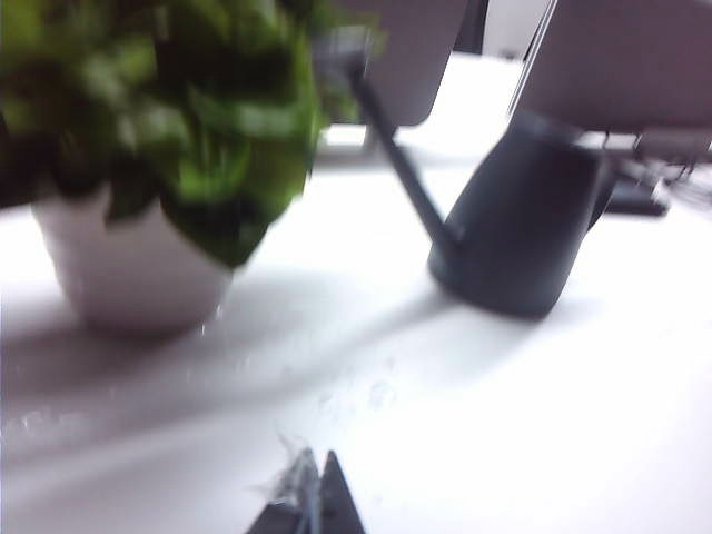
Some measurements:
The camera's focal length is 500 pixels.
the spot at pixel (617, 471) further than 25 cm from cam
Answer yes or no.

Yes

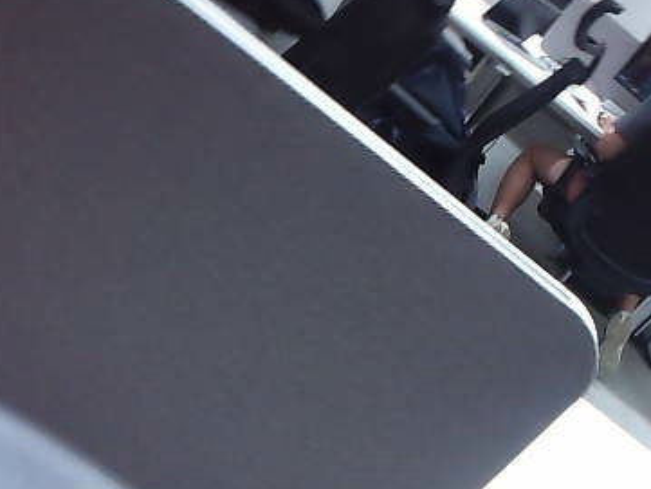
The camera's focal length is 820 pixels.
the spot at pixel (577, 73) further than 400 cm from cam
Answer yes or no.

No

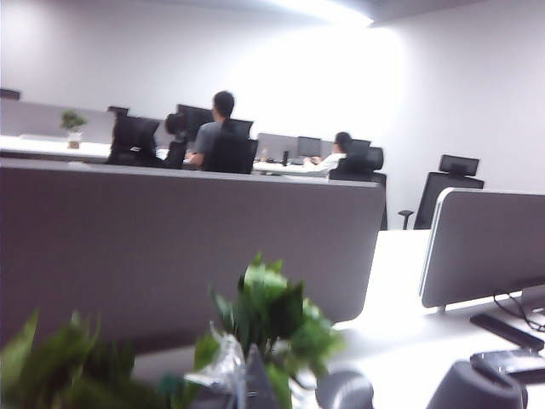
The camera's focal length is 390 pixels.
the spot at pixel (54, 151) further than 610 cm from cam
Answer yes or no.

No

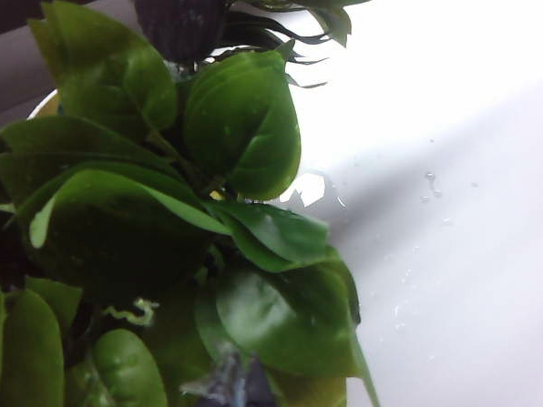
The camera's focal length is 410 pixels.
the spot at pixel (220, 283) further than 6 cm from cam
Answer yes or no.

Yes

